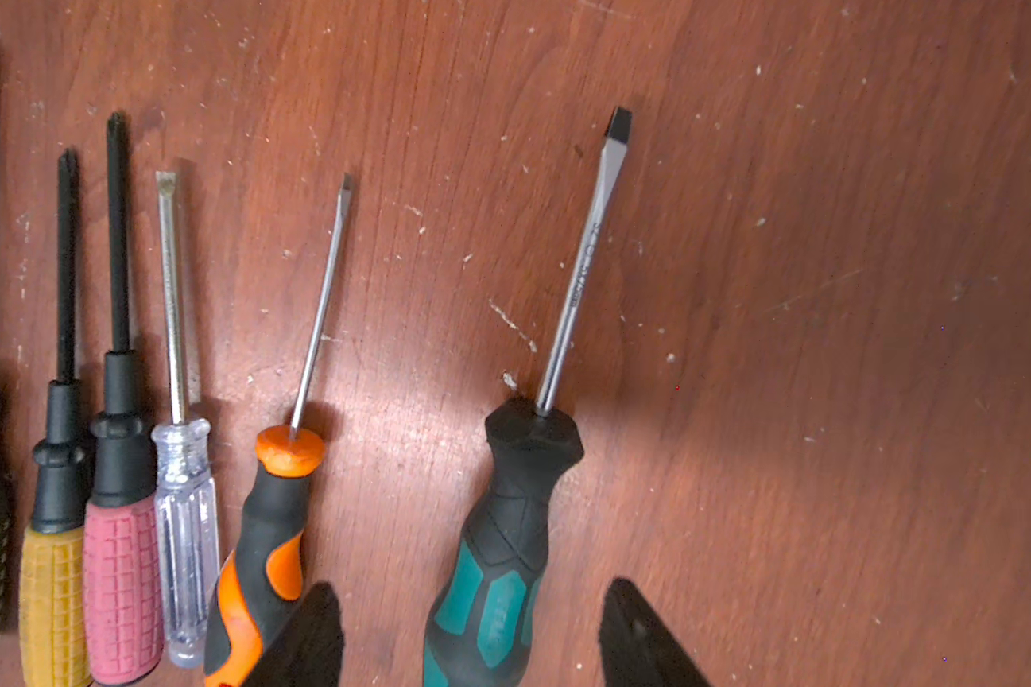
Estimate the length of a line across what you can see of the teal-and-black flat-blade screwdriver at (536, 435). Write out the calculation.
True size ~ 2.7 cm
Edge pixels: (485, 422), (585, 449)
Size in pixels = sqrt((585 - 485)**2 + (449 - 422)**2) = 104 px
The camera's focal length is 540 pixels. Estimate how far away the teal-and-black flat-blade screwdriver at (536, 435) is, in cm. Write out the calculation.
Depth = focal length * true size / size in pixels = 540 * 2.7 / 104 = 14.0 cm
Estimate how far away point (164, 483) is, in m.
0.16
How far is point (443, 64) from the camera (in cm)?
14.6
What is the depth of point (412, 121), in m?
0.15
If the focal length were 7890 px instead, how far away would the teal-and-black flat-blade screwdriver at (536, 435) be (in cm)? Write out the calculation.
Depth = focal length * true size / size in pixels = 7890 * 2.7 / 104 = 204.8 cm
